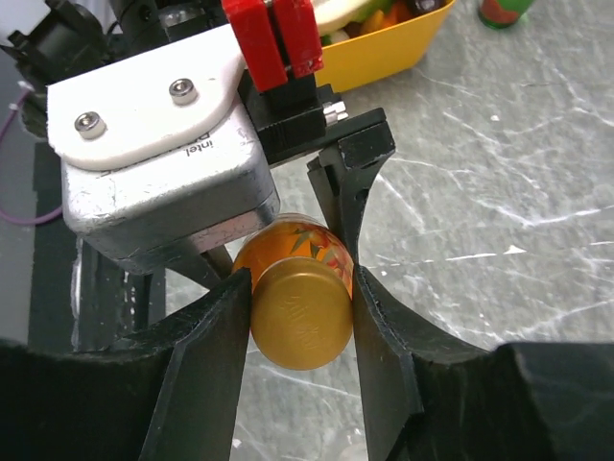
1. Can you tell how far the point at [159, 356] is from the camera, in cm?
6.4
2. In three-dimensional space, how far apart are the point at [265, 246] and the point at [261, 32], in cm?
9.8
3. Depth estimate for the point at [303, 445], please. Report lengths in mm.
397
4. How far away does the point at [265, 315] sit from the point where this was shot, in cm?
13.9
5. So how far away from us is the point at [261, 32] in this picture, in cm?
9.8
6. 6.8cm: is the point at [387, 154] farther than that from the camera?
yes
